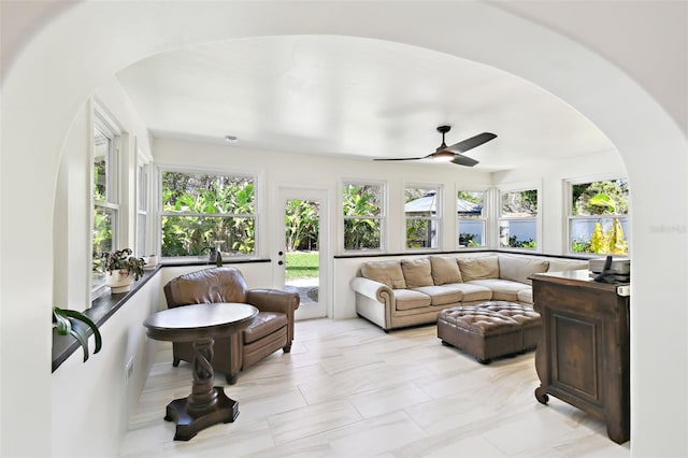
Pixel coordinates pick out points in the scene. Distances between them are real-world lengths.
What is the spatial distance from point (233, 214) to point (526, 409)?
3840 mm

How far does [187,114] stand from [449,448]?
347 cm

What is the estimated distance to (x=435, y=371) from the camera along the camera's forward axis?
3.09 meters

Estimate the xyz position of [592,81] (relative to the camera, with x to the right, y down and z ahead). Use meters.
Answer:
(0.83, -0.49, 1.08)

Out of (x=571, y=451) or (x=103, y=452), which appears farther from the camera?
(x=571, y=451)

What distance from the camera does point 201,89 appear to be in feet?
8.45

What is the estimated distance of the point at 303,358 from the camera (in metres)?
3.41

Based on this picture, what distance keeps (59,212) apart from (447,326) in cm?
351

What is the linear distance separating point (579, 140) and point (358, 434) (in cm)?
411

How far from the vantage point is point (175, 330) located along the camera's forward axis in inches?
84.4

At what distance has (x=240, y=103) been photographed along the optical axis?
9.37ft

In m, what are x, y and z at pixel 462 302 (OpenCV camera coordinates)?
(1.74, 1.08, 4.75)

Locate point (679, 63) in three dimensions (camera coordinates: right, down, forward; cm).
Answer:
(105, -52, 102)

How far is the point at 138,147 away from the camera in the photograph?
10.0ft

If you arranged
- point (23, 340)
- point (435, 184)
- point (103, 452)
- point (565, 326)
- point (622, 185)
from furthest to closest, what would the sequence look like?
point (435, 184) → point (622, 185) → point (565, 326) → point (103, 452) → point (23, 340)

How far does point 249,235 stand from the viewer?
15.1 feet

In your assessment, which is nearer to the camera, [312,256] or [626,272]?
[626,272]

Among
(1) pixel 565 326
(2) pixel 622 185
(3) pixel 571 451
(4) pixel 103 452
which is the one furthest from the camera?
(2) pixel 622 185

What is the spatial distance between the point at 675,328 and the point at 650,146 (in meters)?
0.64

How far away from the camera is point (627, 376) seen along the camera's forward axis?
2.03m

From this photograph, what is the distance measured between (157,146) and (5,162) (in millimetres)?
3814

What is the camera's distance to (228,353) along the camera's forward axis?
9.42 ft

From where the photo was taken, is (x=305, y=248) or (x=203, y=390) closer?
(x=203, y=390)
